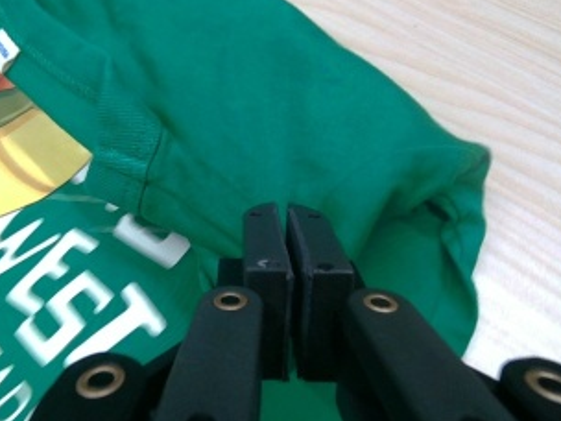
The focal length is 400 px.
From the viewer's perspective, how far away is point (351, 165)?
0.516ft

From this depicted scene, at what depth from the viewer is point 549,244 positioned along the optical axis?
158mm

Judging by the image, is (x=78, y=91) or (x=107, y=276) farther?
(x=78, y=91)

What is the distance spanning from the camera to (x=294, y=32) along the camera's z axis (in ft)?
0.62

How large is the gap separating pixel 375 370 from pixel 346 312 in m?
0.01

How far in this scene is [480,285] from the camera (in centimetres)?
14.2

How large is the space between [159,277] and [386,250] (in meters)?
0.08

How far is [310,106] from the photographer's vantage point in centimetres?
17.2

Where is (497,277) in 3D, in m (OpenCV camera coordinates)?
(0.076, 0.024, 0.149)

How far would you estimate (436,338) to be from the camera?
0.06 meters

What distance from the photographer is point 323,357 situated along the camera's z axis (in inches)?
2.99

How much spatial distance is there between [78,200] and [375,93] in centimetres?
13.1

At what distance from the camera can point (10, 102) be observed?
0.549 ft

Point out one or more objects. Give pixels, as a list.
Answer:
- green T-shirt (264, 104)

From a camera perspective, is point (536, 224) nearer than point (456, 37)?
Yes

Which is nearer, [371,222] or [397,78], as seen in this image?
[371,222]

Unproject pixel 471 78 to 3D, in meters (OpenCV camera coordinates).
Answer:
(0.090, -0.063, 0.199)

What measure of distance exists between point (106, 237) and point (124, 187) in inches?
0.78
